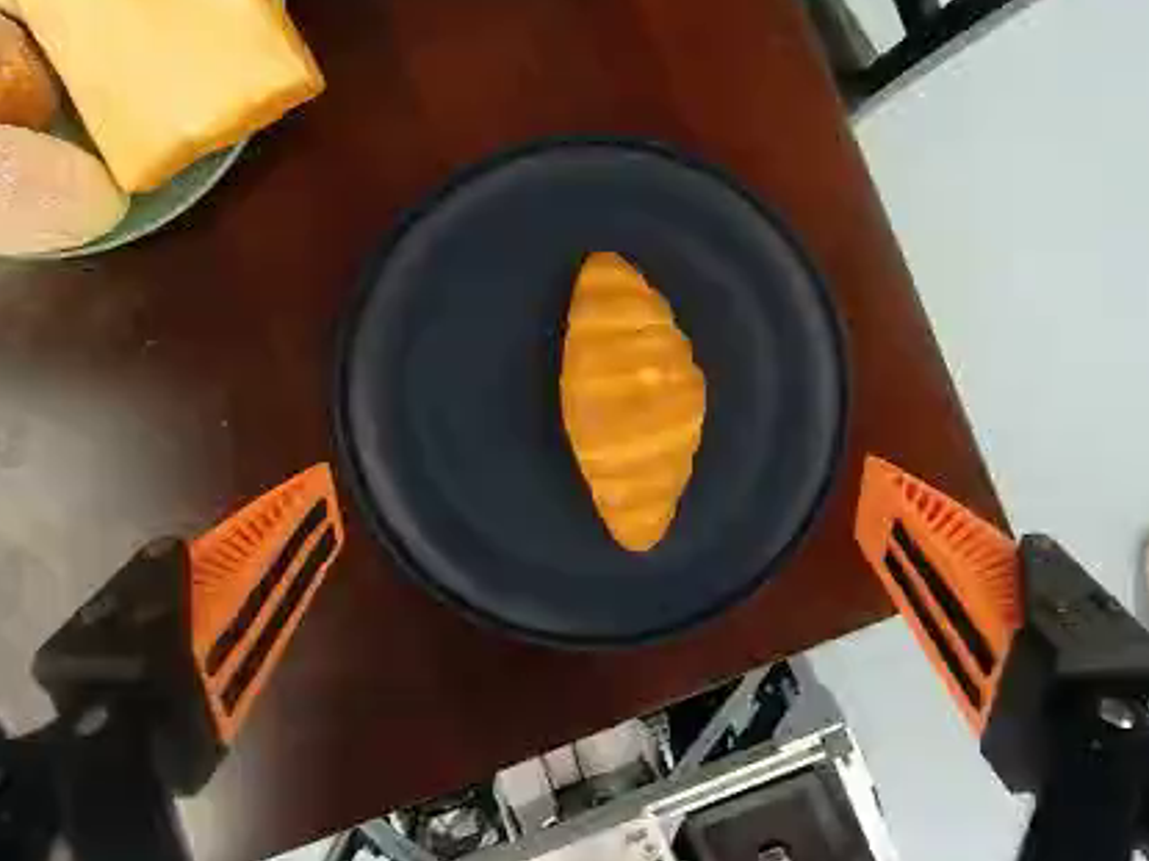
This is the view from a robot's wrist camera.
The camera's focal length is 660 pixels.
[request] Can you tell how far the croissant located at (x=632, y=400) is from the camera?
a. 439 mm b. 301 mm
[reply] b. 301 mm
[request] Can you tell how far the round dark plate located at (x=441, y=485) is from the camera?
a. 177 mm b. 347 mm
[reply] b. 347 mm
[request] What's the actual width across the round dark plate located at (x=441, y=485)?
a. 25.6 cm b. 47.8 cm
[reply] a. 25.6 cm
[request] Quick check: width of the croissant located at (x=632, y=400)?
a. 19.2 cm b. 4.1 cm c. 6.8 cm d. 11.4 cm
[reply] c. 6.8 cm
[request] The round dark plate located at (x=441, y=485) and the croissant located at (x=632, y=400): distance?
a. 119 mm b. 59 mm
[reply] a. 119 mm
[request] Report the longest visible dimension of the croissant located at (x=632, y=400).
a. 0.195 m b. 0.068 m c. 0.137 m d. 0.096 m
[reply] c. 0.137 m
